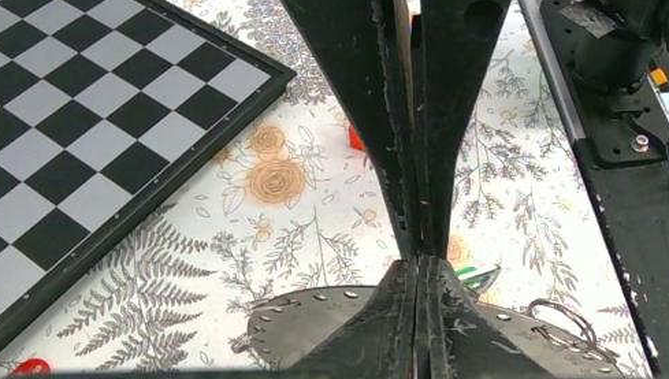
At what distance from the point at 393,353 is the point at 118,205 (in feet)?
1.255

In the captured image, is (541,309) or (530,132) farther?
(530,132)

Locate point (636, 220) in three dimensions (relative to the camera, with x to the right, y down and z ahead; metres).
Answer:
(0.225, 0.023, 0.409)

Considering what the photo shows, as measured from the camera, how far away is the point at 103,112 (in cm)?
48.5

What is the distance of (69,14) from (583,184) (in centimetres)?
46.1

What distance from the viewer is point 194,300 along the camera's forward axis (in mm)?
410

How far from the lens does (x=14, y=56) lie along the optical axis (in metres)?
0.527

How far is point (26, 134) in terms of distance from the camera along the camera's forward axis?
1.565 feet

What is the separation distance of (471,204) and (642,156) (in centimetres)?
14.4

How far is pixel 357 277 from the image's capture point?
1.340 ft

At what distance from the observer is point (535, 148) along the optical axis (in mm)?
458

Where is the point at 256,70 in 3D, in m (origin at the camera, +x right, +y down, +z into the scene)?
(-0.061, -0.097, 0.500)

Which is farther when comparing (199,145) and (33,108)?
(33,108)

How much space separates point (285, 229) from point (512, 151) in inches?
7.38

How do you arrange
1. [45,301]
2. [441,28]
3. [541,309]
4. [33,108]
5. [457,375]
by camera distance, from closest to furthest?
[457,375], [441,28], [541,309], [45,301], [33,108]

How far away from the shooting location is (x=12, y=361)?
1.306ft

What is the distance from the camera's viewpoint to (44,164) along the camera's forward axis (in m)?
0.460
